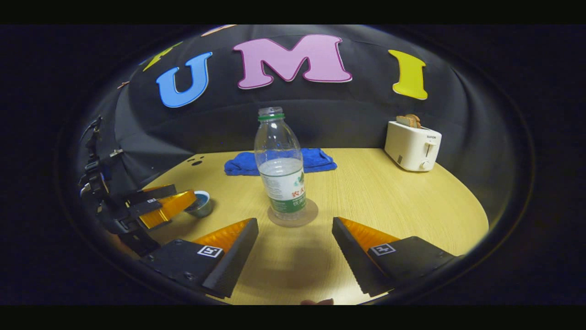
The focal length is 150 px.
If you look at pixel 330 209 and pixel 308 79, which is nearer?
pixel 330 209

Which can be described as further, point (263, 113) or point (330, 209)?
point (330, 209)

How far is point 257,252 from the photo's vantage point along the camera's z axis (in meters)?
0.188

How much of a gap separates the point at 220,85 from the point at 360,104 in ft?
1.875

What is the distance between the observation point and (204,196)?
274mm

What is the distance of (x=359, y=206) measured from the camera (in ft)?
0.897

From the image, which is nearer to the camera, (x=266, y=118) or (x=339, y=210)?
(x=266, y=118)

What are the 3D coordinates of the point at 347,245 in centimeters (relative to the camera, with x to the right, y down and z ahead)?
(4.7, 7.6, 10.3)

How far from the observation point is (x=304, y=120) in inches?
22.07

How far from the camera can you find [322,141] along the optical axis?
613 mm

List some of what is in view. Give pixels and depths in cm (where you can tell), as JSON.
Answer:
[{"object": "wooden bench", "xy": [389, 201], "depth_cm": 27.1}, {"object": "toaster", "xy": [413, 145]}]

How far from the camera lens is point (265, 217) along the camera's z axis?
0.267m

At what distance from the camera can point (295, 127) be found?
1.889 feet

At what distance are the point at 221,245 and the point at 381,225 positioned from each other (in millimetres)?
258

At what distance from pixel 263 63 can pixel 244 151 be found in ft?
1.443

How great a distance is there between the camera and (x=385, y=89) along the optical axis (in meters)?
0.434

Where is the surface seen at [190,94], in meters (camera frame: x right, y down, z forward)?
(-0.446, -0.365, 0.423)

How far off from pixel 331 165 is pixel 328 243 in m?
0.289
